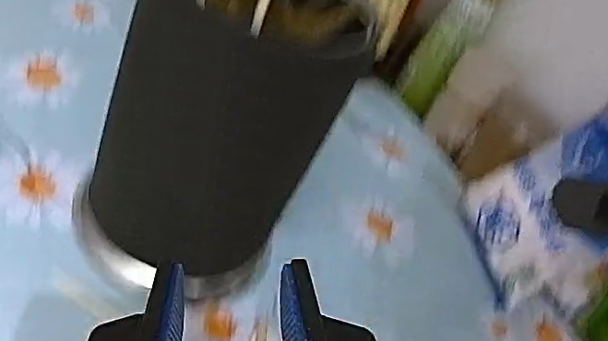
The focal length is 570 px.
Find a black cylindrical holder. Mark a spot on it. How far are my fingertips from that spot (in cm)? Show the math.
Where the fingertips would meet: pixel (235, 286), depth ≈ 13.1 cm
Black cylindrical holder: pixel (220, 117), depth ≈ 22.4 cm
Ahead = object depth − fingertip depth = 22.4 − 13.1 = 9.3 cm
Right of the fingertips ≈ -0.6 cm
Down from the fingertips ≈ -4.3 cm
Distance = √(ahead² + right² + down²) = √(9.3² + (-0.6)² + (-4.3)²) = 10.3 cm
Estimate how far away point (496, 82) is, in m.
0.439
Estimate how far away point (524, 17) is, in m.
0.473
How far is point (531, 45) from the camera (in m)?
0.469
